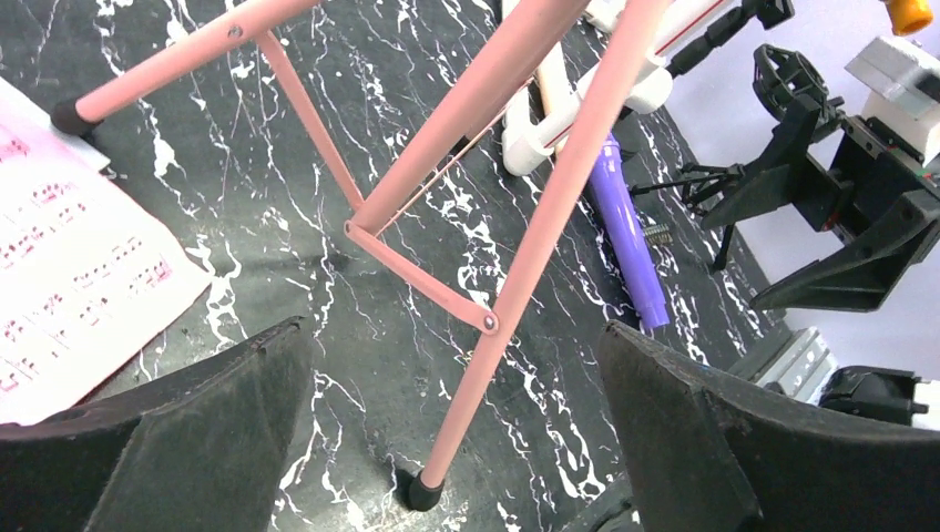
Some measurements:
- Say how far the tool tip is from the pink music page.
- The fingertips are 21.8 cm from the pink music page.
